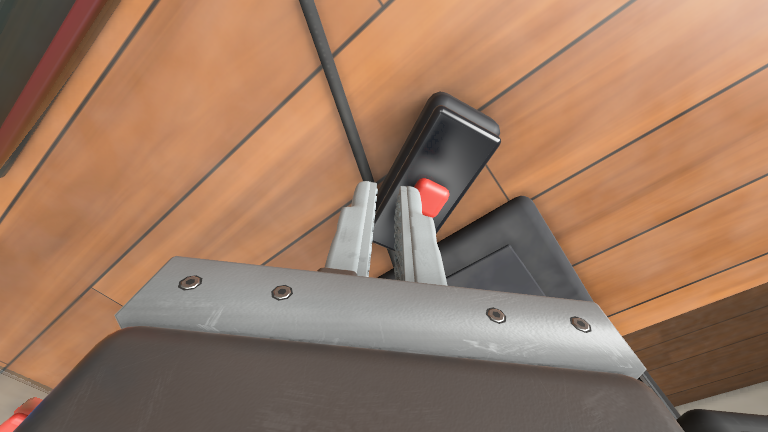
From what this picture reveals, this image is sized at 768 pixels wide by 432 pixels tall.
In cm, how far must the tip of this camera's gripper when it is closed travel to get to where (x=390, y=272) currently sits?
11.0

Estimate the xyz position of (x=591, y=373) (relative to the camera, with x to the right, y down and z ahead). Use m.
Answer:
(0.042, 0.032, 0.062)

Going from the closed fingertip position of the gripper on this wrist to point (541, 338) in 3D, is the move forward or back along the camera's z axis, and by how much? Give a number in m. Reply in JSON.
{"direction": "back", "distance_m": 0.096}

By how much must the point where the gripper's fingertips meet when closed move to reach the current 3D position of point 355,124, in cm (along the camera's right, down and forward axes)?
(-2.0, -5.2, 3.6)

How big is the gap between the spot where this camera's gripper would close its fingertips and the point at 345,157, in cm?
6.4

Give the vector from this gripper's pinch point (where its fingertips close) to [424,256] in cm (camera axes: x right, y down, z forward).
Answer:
(1.3, 2.3, -5.6)

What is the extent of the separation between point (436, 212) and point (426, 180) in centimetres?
2.1

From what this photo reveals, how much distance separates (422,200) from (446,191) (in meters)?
0.015

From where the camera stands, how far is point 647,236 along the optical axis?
239 mm

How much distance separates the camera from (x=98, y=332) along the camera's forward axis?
31.5 centimetres

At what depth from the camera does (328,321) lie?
65 mm

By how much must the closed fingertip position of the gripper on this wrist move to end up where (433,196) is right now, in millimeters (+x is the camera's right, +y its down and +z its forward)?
(28, -3, 16)

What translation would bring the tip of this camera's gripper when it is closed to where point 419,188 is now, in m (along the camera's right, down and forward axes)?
(0.020, -0.008, 0.014)

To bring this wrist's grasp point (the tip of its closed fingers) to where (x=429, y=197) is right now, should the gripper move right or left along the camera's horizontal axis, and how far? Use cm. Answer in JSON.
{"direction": "right", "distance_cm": 2.6}

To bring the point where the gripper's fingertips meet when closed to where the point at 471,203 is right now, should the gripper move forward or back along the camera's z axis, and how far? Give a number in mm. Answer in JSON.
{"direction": "forward", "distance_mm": 64}

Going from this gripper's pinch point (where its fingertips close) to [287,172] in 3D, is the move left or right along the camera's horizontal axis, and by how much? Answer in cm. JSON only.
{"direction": "left", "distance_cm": 7.1}

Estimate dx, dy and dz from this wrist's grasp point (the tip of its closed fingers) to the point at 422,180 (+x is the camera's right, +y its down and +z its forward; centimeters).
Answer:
(2.1, -1.2, 1.4)

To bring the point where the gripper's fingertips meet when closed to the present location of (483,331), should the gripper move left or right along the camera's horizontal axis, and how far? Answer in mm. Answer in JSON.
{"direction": "right", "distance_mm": 21}

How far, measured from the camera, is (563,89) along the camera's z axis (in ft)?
0.608

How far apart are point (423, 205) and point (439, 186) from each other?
0.58 inches
